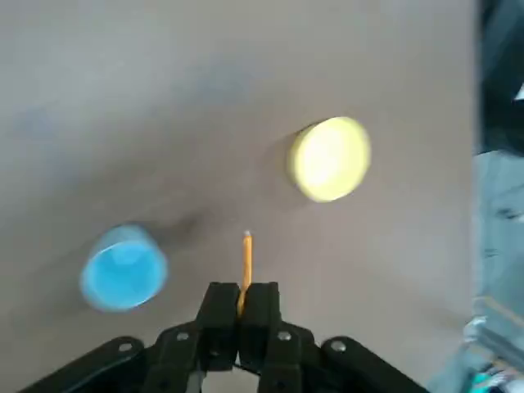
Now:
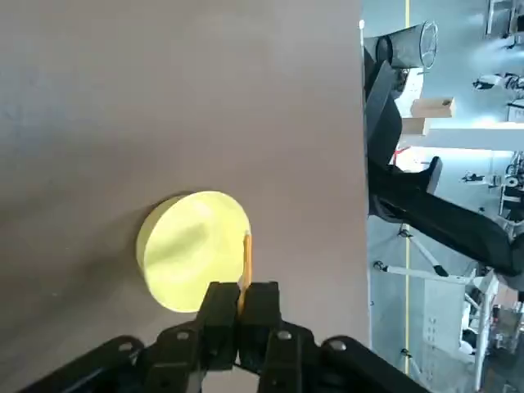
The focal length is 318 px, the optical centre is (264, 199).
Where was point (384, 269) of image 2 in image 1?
[511, 217]
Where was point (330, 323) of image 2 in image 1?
[435, 236]
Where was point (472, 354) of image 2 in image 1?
out of view
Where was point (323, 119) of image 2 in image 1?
[433, 54]
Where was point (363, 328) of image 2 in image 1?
[470, 248]
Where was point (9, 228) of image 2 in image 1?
[230, 142]
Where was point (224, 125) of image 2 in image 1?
[348, 70]
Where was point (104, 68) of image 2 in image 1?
[273, 41]
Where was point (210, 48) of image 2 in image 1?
[338, 12]
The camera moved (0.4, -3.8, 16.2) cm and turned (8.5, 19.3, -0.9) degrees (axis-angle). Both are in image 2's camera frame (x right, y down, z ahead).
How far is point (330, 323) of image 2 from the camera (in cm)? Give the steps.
Same point in image 1: (435, 236)
Lens distortion: small
Without the rotation = (435, 236) rotated by (-8.5, -19.3, 0.9) degrees = (316, 280)
Disparity in y = 280 - 323 = -43 px
Pixels from centre = 280 - 199 = 81 px
Depth = (focal length × move down - pixels from centre × move ahead) / disparity = (318 × (-3.8) - 81 × 16.2) / (-43) = (-1208.4 - 1312.2) / (-43) = -2520.6 / (-43) = 58.6 cm
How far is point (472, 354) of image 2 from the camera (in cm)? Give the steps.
Same point in image 1: out of view, so can't triangulate
Depth by eye ≈ 223.9 cm
